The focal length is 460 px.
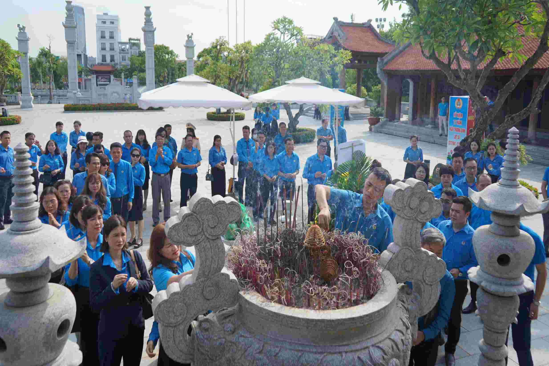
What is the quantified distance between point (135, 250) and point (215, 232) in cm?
129

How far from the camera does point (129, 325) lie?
349cm

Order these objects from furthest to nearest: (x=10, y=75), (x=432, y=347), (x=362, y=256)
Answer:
(x=10, y=75) → (x=432, y=347) → (x=362, y=256)

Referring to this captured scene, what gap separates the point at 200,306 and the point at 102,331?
1152 millimetres

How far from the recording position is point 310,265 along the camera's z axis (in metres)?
3.12

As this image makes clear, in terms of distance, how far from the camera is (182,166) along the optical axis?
29.0ft

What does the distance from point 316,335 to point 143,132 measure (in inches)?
299

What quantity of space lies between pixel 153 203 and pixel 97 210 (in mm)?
4507

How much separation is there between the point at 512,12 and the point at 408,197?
7681 millimetres

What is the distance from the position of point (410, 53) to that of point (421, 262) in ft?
74.3

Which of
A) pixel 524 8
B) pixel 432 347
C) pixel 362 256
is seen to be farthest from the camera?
pixel 524 8

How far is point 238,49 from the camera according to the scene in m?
29.9

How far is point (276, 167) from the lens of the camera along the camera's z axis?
28.8 feet

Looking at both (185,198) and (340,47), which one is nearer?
(185,198)

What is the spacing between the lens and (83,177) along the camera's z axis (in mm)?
6504

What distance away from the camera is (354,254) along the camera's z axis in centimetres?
311

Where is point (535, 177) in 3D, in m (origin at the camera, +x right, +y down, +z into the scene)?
(7.84, -0.15, 13.69)

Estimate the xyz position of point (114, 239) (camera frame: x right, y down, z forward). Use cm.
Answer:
(-123, 44, 349)

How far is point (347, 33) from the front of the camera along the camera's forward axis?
28609 mm

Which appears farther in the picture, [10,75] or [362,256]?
[10,75]

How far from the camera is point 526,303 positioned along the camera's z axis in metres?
3.94

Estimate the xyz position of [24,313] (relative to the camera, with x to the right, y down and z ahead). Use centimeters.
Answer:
(-104, 54, 190)
